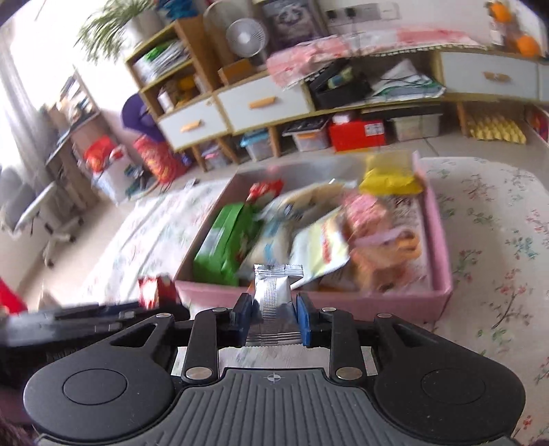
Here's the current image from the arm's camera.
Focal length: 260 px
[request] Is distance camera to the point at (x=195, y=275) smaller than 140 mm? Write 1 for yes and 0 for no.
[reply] 0
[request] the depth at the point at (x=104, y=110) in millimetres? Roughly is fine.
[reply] It's 1445 mm away.
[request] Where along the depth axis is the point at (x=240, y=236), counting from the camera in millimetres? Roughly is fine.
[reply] It's roughly 271 mm from the lens.
